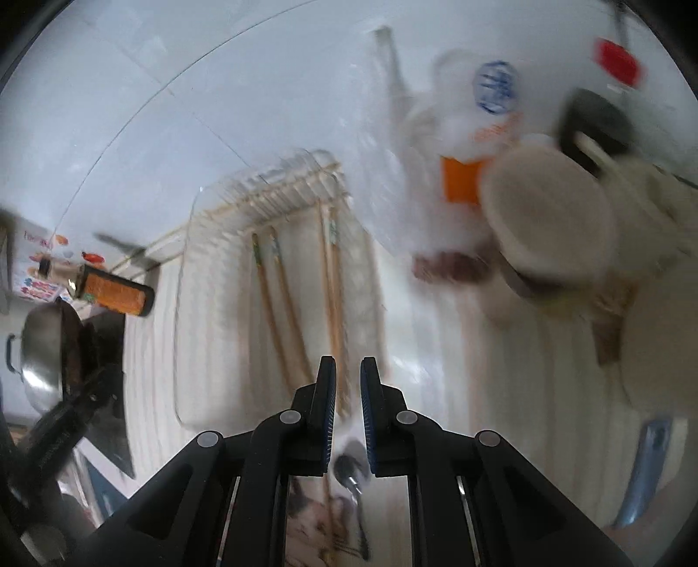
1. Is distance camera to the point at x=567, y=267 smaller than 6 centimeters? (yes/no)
No.
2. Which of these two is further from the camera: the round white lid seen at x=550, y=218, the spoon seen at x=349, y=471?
The spoon.
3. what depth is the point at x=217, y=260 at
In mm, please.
355 millimeters.
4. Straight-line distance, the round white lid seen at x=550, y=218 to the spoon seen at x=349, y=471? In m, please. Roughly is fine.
0.27 meters.
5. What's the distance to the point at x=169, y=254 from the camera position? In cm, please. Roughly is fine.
39 centimeters.
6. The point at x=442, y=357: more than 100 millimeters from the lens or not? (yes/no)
Yes.
